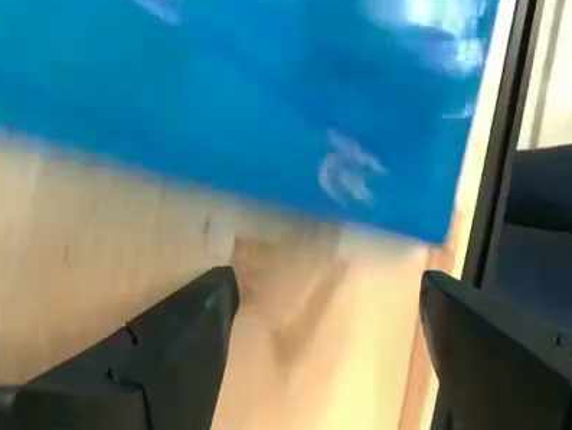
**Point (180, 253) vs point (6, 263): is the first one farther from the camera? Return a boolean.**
true

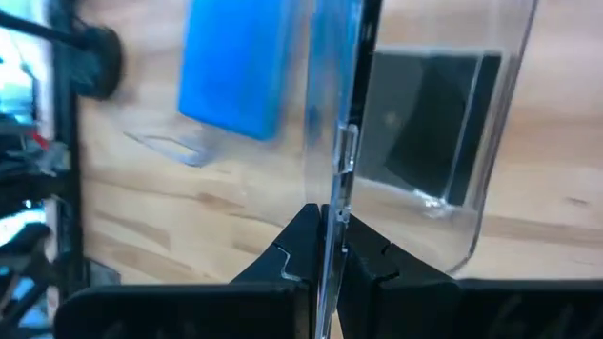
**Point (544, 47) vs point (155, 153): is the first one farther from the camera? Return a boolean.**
false

